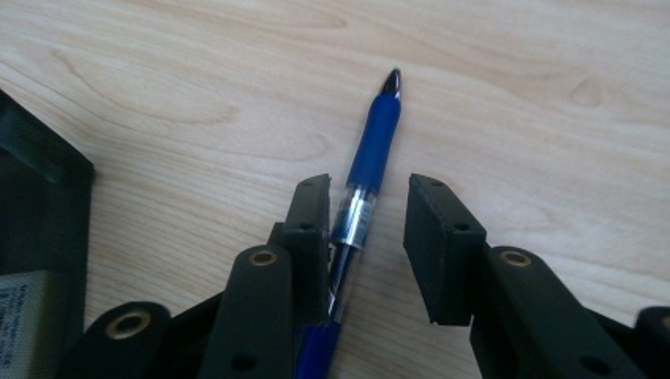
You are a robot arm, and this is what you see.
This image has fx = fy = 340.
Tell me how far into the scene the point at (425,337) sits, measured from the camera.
105 mm.

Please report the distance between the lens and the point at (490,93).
138 mm.

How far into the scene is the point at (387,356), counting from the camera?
103 mm.

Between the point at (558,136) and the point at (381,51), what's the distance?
78 mm.

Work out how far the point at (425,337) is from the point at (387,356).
13 mm.

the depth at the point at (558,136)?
129 mm.

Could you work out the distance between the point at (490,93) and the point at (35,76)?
199 mm.

